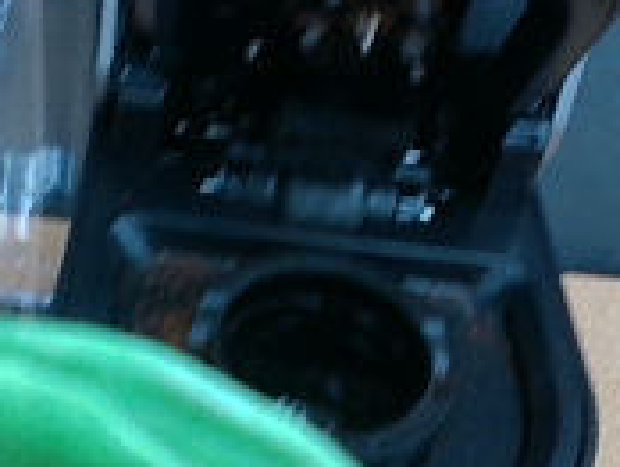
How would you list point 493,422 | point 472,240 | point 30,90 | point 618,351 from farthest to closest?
point 618,351, point 30,90, point 472,240, point 493,422

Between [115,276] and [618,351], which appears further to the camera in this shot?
[618,351]

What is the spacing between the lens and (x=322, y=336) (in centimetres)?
26.3

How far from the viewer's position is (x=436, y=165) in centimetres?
28.3

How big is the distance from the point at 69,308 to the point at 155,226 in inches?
1.29

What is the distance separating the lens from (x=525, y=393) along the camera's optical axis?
0.247 m

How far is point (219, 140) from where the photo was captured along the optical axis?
10.81 inches

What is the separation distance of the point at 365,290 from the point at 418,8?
0.067m

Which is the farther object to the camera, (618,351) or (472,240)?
(618,351)

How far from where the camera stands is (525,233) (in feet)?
0.909

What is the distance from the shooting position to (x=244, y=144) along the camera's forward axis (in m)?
0.270

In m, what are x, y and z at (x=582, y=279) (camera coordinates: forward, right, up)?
(0.687, 0.169, -0.029)

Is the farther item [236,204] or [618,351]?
[618,351]

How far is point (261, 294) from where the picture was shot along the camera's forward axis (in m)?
0.254

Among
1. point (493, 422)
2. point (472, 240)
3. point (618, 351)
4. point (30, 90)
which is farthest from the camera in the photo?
point (618, 351)

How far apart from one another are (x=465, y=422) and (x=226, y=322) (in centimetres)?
5.7

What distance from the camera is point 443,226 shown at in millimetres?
274

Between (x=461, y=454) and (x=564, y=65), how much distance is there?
0.088 meters

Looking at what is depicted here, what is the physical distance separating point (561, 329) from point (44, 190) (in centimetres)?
17.6

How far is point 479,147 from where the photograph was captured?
0.279 meters

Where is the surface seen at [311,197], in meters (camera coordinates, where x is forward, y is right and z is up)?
(0.264, 0.000, 0.009)

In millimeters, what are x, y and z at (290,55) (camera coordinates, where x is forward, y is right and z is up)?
(249, -4, 41)

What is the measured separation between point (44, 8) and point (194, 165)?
0.076 meters
